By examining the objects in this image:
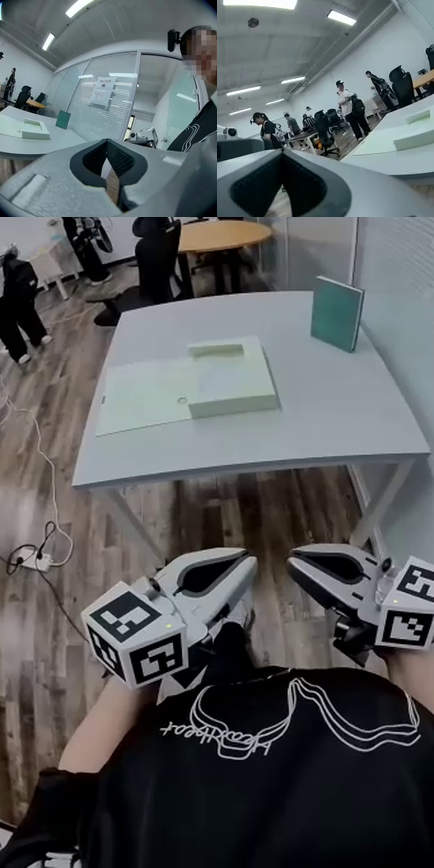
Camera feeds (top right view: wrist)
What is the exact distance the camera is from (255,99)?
233.73 inches

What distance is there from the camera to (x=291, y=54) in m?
4.582

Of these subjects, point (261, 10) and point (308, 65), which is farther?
point (308, 65)

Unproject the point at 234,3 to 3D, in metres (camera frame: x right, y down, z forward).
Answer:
(-1.169, -1.510, 0.974)

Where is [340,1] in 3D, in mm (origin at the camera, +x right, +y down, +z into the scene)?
(687, -3188, 2971)

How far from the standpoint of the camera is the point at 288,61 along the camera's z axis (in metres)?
4.940

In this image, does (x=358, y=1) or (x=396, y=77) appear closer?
(x=396, y=77)

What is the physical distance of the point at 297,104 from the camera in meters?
7.341

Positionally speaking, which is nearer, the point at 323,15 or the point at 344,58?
the point at 323,15

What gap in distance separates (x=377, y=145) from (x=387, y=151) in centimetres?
13.5

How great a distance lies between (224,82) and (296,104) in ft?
14.444

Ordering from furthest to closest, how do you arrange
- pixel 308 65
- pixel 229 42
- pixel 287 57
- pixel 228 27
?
pixel 308 65 → pixel 287 57 → pixel 229 42 → pixel 228 27

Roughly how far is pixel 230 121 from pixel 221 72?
329.4cm

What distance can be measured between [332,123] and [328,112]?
56.2 cm

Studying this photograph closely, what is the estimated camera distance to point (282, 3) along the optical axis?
4.852ft

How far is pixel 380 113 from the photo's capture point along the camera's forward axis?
4.683 m

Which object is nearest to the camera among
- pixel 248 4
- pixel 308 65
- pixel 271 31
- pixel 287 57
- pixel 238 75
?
pixel 248 4

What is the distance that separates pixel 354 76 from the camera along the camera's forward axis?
206.15 inches

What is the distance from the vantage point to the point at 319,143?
9.768ft

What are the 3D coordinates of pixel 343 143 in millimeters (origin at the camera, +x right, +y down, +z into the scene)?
(601, 1104, 3928)

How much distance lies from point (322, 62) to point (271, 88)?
116.99 inches

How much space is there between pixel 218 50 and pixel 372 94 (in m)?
5.711

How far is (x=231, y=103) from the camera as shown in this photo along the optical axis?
16.735 feet
